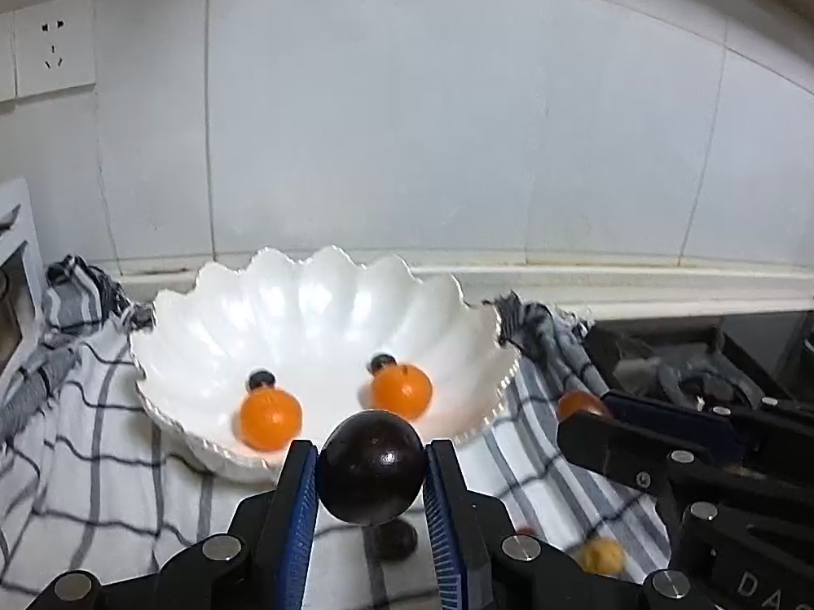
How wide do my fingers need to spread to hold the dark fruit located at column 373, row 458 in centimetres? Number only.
2.4

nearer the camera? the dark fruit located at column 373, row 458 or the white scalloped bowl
dark fruit

